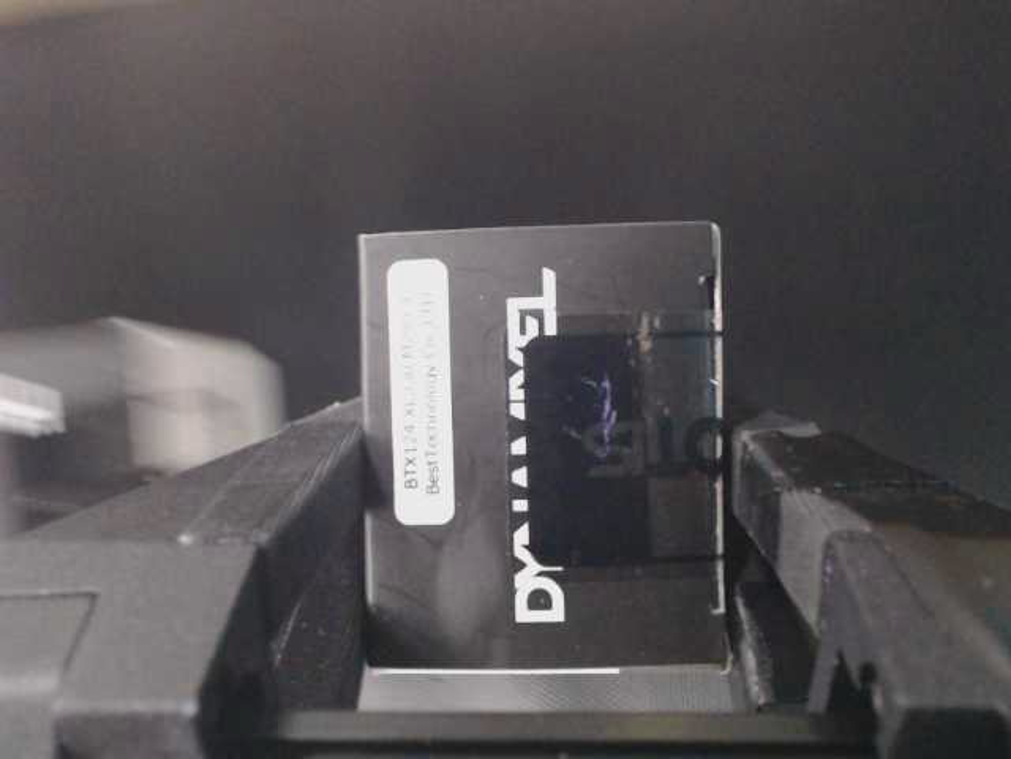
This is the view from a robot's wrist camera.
Q1. Would a ruler show the box near (542, 364) as wider than 0.03 meters?
A: No B: Yes
A1. B: Yes

Q2. Camera-to-box near (542, 364) range?
A: 0.132 meters B: 1.358 meters C: 0.287 meters D: 0.625 meters
A2. A: 0.132 meters

